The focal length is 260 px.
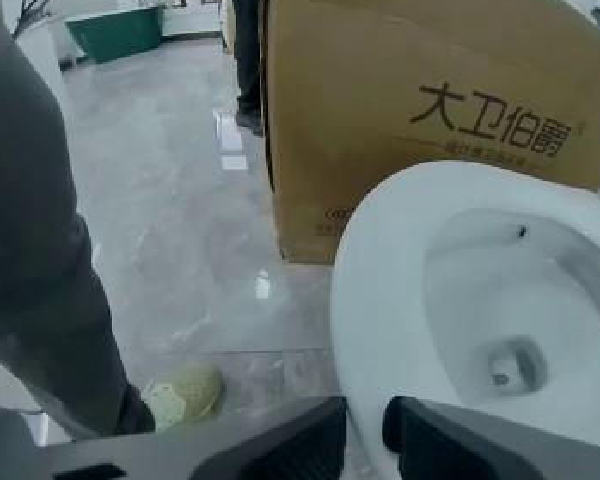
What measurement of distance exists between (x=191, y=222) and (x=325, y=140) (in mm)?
530

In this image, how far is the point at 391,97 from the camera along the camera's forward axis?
36.7 centimetres

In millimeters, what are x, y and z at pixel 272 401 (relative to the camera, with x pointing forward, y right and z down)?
(481, -71, 322)

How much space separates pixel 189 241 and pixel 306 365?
473 millimetres

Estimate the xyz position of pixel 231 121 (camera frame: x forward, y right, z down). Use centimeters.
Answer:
(124.9, -34.2, -56.1)

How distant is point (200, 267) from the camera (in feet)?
2.28

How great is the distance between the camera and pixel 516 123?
1.150 ft

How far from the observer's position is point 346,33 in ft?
1.01

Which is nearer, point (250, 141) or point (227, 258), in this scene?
point (227, 258)

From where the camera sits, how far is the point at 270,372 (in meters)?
0.52

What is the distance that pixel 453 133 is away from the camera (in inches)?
15.39

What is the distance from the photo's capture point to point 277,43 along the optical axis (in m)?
0.33

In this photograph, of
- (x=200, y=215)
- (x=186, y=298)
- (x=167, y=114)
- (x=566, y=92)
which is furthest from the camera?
(x=167, y=114)

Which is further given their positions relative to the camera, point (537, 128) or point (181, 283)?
point (181, 283)

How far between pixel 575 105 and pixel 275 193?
0.61 m

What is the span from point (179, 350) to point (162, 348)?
0.04 metres

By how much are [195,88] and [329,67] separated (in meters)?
1.59

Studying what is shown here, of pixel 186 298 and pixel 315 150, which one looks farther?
pixel 186 298

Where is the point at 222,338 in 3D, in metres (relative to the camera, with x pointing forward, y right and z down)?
(0.571, -0.180, 0.212)

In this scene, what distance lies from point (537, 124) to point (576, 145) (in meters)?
0.14

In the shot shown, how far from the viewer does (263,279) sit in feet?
2.18

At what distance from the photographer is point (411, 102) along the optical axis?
366 millimetres

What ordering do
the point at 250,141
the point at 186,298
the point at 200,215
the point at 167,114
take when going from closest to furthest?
1. the point at 186,298
2. the point at 200,215
3. the point at 250,141
4. the point at 167,114
